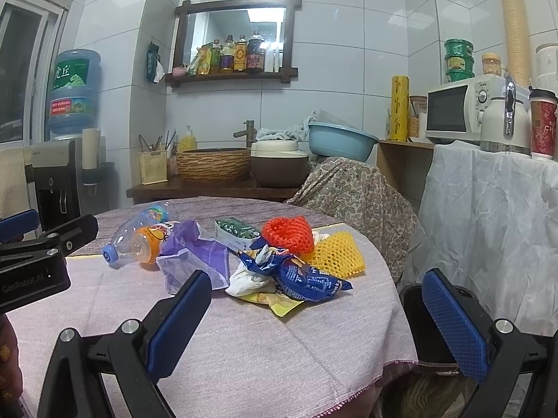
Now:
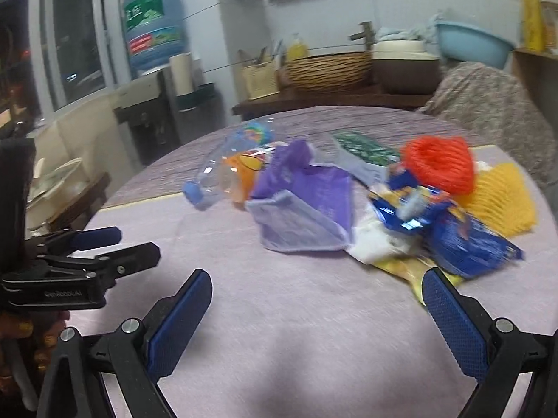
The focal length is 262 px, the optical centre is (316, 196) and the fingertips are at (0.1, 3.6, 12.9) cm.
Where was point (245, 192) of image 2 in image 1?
[152, 255]
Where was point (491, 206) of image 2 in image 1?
[329, 260]
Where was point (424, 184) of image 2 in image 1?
[274, 246]
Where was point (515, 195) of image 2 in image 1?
[348, 252]
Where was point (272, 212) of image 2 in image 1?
[176, 263]
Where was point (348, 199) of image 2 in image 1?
[226, 264]
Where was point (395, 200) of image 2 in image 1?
[254, 254]
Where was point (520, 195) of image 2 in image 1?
[352, 251]
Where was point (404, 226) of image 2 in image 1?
[260, 269]
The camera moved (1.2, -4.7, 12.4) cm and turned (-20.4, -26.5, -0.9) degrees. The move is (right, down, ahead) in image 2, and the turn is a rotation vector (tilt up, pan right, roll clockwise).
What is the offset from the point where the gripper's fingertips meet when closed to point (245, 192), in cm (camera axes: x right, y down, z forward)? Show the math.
In image 1: (152, 255)
Lens distortion: too large to triangulate
Depth by eye ≈ 30.2 cm
Right of the camera ≈ -8.4 cm
Down from the camera ≈ -0.4 cm
Offset = (right, down, depth) - fingertips = (-8.4, -0.4, 30.2) - (0.1, 3.6, 12.9) = (-8.5, -4.0, 17.3) cm
Is that point where the fingertips would close? no
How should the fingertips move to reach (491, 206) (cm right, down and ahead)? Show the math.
In image 1: (329, 260)
Lens distortion: significant, but it mostly cancels in the depth
Corrected for the turn = (329, 260) rotated by (20.4, 26.5, 0.9) degrees = (462, 167)
Shift in y = 167 - 206 = -39 px
Pixels from centre = 167 - 196 = -29 px
Depth = (focal length * move down - pixels from centre * move ahead) / shift = (262 * (-4.7) - (-29) * 12.4) / (-39) = (-1231.4 - (-359.6)) / (-39) = -871.8 / (-39) = 22.4 cm
Right of the camera ≈ 18.0 cm
Down from the camera ≈ 1.0 cm
Offset = (right, down, depth) - fingertips = (18.0, 1.0, 22.4) - (0.1, 3.6, 12.9) = (17.9, -2.6, 9.5) cm
Is that point where the fingertips would close? no
